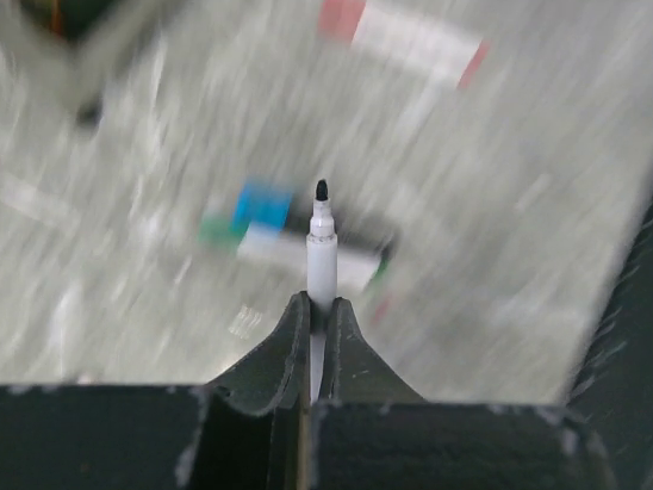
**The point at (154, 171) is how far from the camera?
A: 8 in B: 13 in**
B: 13 in

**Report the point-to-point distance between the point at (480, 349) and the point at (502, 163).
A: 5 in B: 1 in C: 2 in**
A: 5 in

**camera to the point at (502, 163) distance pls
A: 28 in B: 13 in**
B: 13 in

